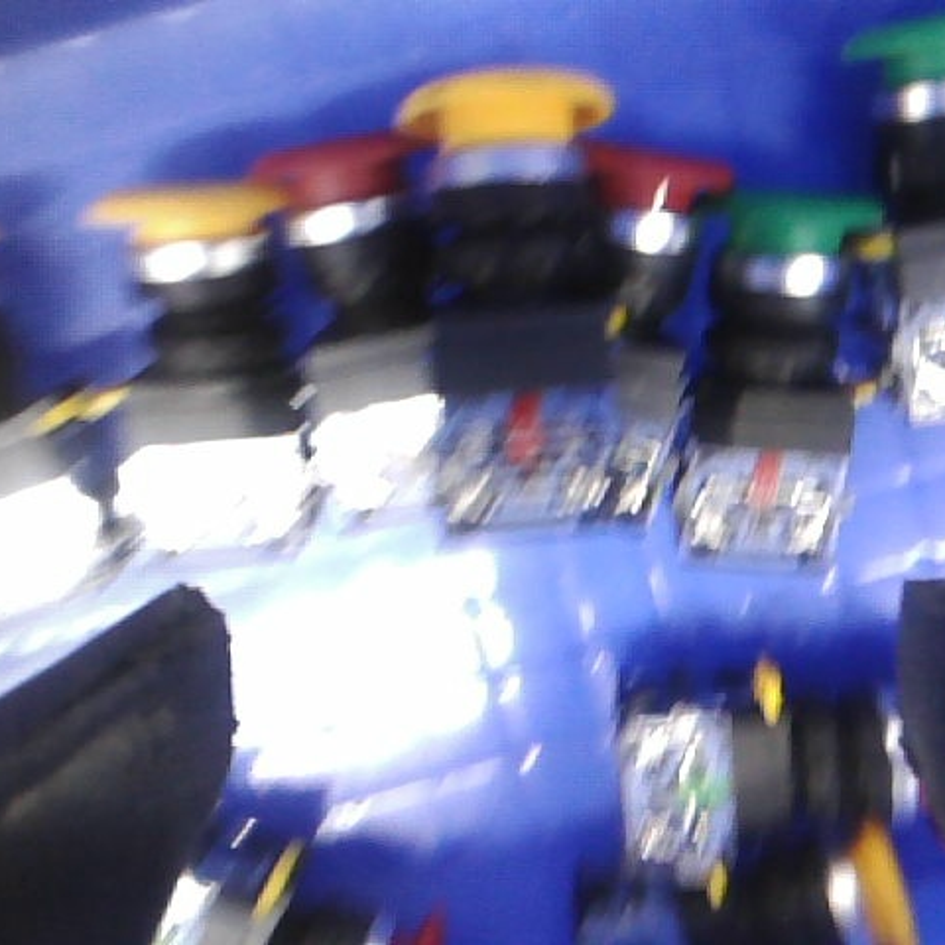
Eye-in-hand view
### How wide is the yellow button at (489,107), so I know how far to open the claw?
1.2 centimeters

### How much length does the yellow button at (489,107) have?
3.9 centimeters

